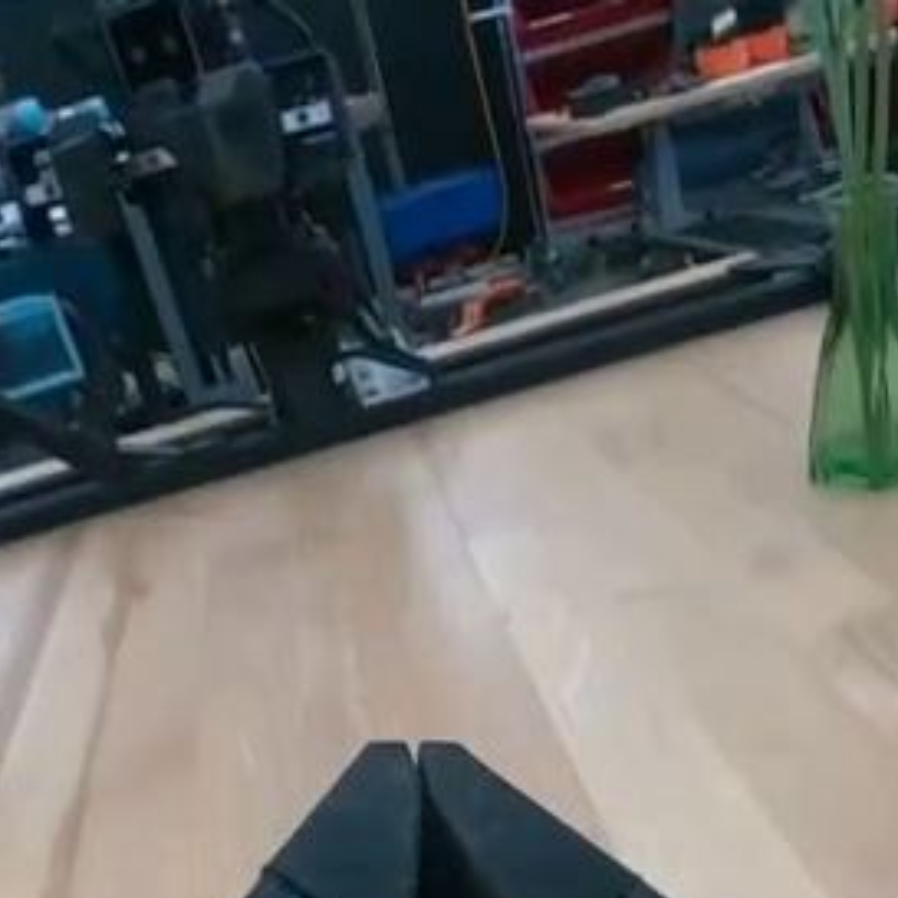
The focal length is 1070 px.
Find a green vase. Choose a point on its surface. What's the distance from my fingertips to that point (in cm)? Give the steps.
Where the fingertips would meet: at (424, 780), depth ≈ 10.9 cm
Green vase: at (883, 445), depth ≈ 47.0 cm
Forward = object depth − fingertip depth = 47.0 − 10.9 = 36.1 cm
Right of the fingertips ≈ 23.9 cm
Down from the fingertips ≈ -8.6 cm
Straight-line distance = √(forward² + right² + down²) = √(36.1² + 23.9² + (-8.6)²) = 44.1 cm
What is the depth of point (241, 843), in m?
0.381
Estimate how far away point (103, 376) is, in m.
2.924
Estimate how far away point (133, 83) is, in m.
0.553
